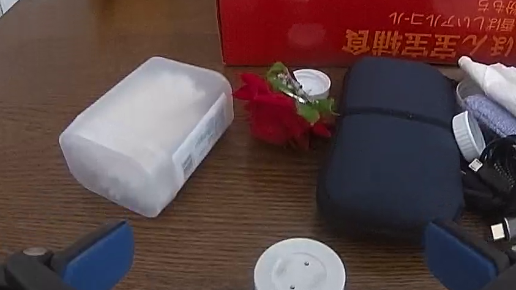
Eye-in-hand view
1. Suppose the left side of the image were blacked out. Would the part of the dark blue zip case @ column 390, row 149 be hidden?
no
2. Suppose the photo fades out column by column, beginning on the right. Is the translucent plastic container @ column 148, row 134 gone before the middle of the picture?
no
